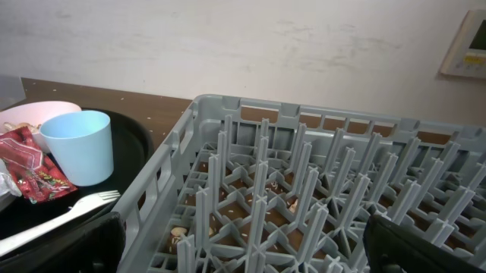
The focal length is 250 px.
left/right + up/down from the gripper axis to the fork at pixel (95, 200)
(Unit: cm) left by 18.1 cm / down by 12.7 cm
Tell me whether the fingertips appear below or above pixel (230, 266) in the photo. above
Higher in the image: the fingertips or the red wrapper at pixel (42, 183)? the red wrapper at pixel (42, 183)
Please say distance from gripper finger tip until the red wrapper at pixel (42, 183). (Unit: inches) 13.1 in
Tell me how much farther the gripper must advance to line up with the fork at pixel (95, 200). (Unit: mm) 169 mm
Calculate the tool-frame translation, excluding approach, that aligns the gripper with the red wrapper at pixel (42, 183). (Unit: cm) left by 25.3 cm / down by 11.2 cm
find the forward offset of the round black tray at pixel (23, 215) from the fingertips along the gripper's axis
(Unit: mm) 148 mm
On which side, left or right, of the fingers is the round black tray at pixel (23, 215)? left
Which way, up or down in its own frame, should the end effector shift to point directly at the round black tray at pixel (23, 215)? down
